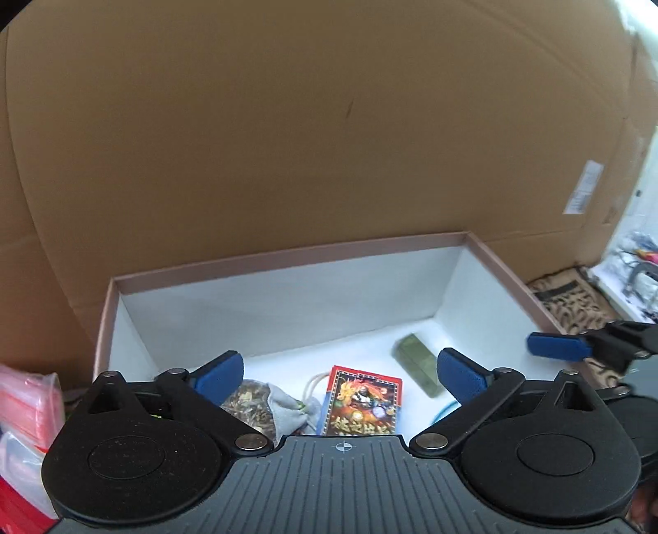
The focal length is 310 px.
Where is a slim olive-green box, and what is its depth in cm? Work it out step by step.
Pixel: (419, 364)
Edges: (410, 376), (434, 354)
Size in the image = √((434 - 410)² + (376 - 354)²) = 33 px
Physical size ≈ 3.0 cm
Distance from the camera = focal length · physical size / size in the image = 310 · 3.0 / 33 = 28.2 cm
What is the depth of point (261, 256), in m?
0.204
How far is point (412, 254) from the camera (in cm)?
25.6
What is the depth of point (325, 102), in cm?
15.6
